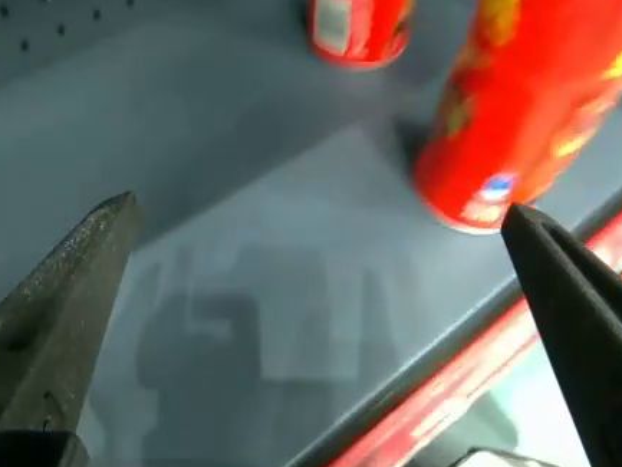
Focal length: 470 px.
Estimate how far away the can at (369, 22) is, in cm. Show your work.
True span ≈ 5.9 cm
Opposite edges: (309, 22), (408, 22)
Apparent span = 408 - 309 = 99 px
Distance from the camera = focal length × true span / apparent span = 470 × 5.9 / 99 = 28.0 cm
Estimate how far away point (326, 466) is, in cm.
18.7
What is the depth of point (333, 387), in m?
0.199
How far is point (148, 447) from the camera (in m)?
0.186
